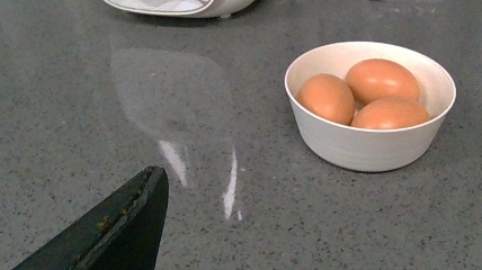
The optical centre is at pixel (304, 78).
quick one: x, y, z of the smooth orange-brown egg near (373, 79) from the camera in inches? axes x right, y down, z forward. (2.0, 0.0, 13.1)
